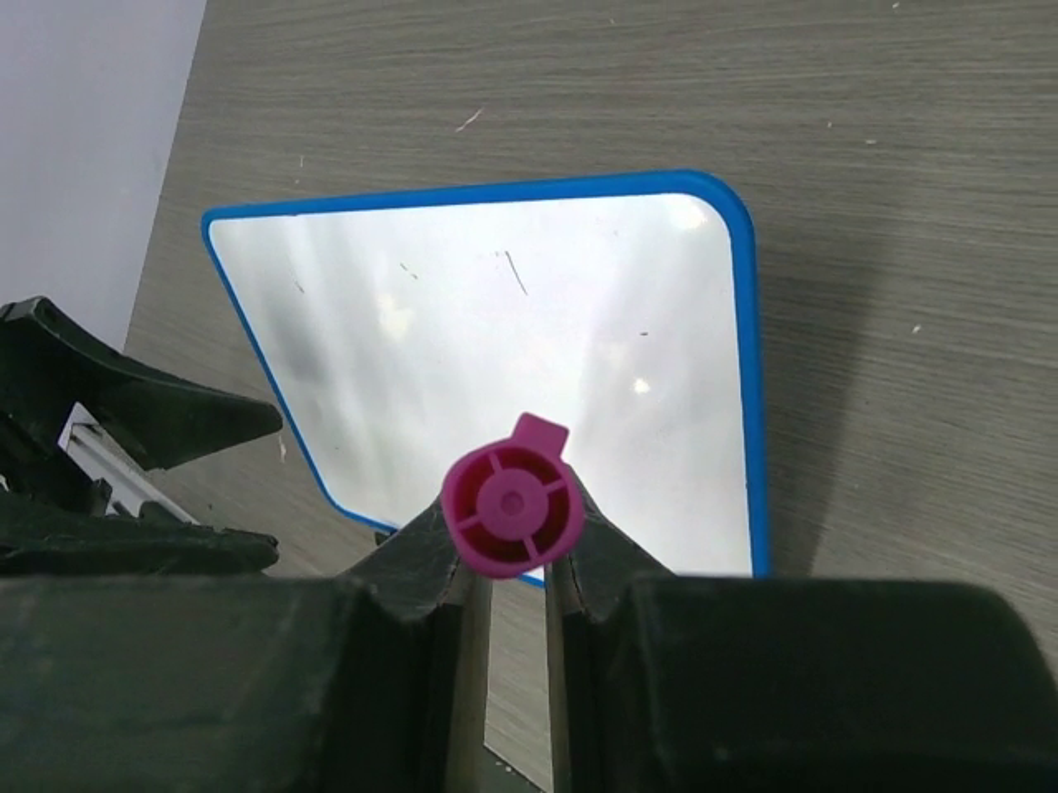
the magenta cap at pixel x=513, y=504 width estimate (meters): 0.017
